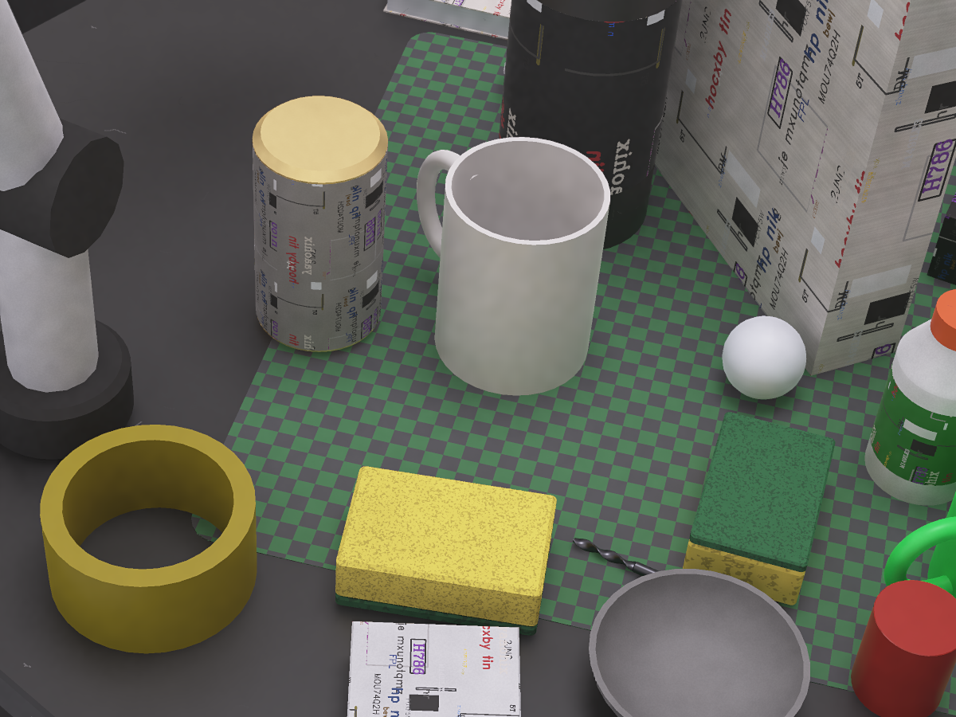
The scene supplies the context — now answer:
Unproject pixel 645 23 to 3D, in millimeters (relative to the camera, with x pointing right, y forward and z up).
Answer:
(84, 986, 168)

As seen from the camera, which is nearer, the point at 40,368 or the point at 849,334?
the point at 40,368

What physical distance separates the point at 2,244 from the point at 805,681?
15.96 inches

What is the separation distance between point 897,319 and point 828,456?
11.6cm

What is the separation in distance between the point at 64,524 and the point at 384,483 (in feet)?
0.483

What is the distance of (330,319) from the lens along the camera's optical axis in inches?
39.32

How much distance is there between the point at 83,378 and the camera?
94.5 cm

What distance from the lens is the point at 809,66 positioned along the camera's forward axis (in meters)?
0.957

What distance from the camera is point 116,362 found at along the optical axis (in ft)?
3.142

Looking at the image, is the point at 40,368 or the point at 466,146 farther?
the point at 466,146

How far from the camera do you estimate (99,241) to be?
3.508ft

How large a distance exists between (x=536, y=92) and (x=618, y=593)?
28.2cm

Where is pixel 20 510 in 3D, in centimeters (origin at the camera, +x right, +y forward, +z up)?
(-21.8, 93.3, -7.2)

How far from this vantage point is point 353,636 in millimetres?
860

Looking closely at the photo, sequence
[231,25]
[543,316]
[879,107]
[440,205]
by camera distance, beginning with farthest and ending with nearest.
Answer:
1. [231,25]
2. [440,205]
3. [543,316]
4. [879,107]

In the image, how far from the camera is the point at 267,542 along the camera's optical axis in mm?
929

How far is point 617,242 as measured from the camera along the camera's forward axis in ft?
3.587

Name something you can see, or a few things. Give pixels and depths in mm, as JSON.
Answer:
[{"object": "sponge", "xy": [444, 550], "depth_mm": 891}, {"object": "ball", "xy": [764, 358], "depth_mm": 987}]
